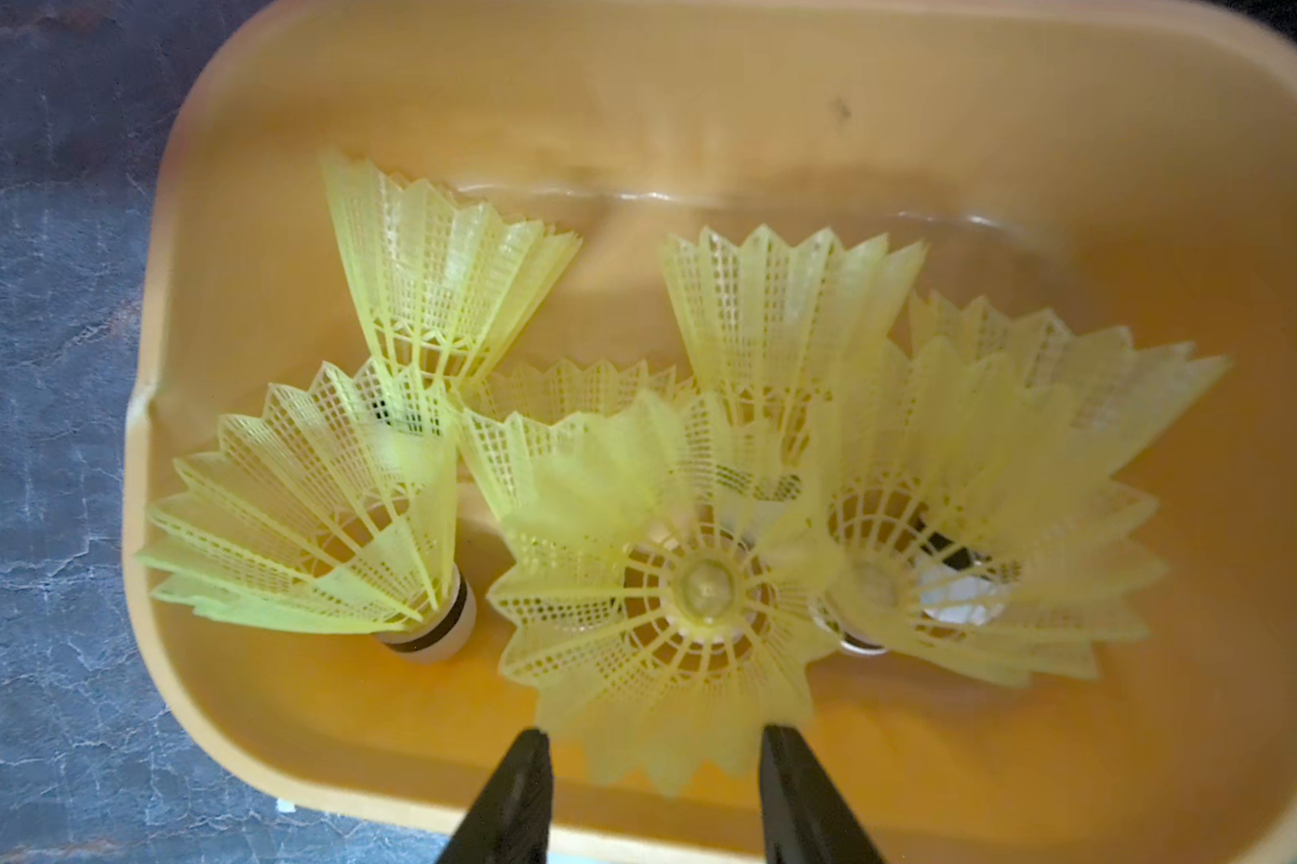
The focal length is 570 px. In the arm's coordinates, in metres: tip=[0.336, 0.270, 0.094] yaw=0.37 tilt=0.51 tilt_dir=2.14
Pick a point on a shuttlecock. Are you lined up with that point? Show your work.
Shuttlecock: pixel (454, 273)
Spot straight below the gripper: (676, 666)
Error right in the image ≈ -0.052 m
Error up in the image ≈ 0.089 m
Image right, in the arm's axes = (cos(yaw), sin(yaw)) = (cos(0.37), sin(0.37)) = (0.932, 0.362)
Image up, in the arm's axes = (-sin(yaw), cos(yaw)) = (-0.362, 0.932)
Move = error right · image right + error up · image up = -0.052 · (0.932, 0.362) + 0.089 · (-0.362, 0.932) = (-0.081, 0.064) m
Target = tip + move = (0.336, 0.270) + (-0.081, 0.064) = (0.255, 0.334) m
Length of the move = √((-0.081)² + 0.064²) = 0.103 m
Lined up (within 0.02 m)? 0.103 ≥ 0.02, so no
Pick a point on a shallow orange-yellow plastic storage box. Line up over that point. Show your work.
Shallow orange-yellow plastic storage box: pixel (1130, 165)
Spot straight below the gripper: (676, 666)
Error right in the image ≈ 0.105 m
Error up in the image ≈ 0.113 m
Image right, in the arm's axes = (cos(yaw), sin(yaw)) = (cos(0.37), sin(0.37)) = (0.932, 0.362)
Image up, in the arm's axes = (-sin(yaw), cos(yaw)) = (-0.362, 0.932)
Move = error right · image right + error up · image up = 0.105 · (0.932, 0.362) + 0.113 · (-0.362, 0.932) = (0.057, 0.143) m
Target = tip + move = (0.336, 0.270) + (0.057, 0.143) = (0.393, 0.413) m
Length of the move = √(0.057² + 0.143²) = 0.154 m
Lined up already (within 0.02 m)? 0.154 ≥ 0.02, so no
